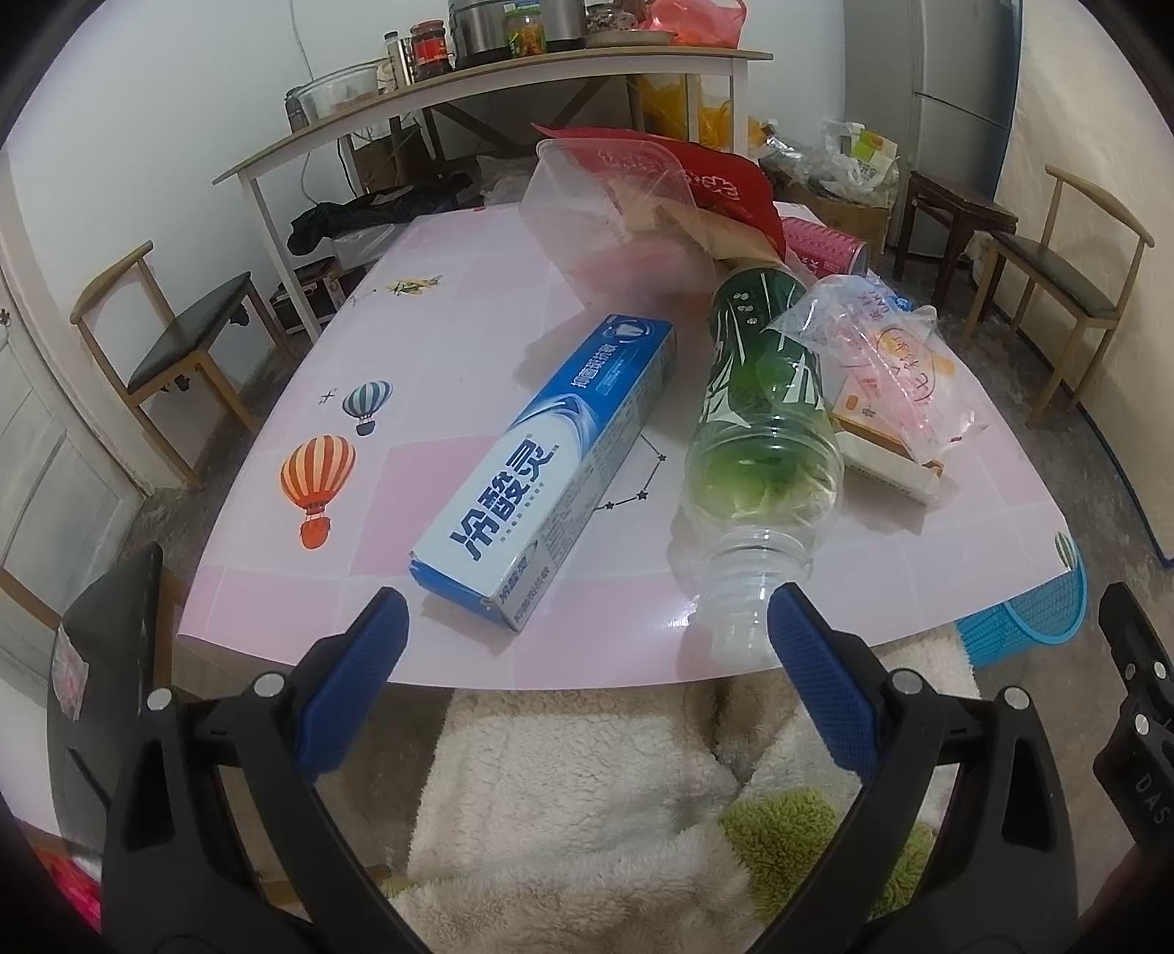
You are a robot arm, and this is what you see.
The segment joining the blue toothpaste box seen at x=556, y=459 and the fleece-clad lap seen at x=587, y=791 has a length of 164 mm.
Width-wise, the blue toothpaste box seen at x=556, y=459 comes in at 57 mm.
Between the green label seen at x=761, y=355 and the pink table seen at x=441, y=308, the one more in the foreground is the green label.
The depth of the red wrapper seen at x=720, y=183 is 195 mm.
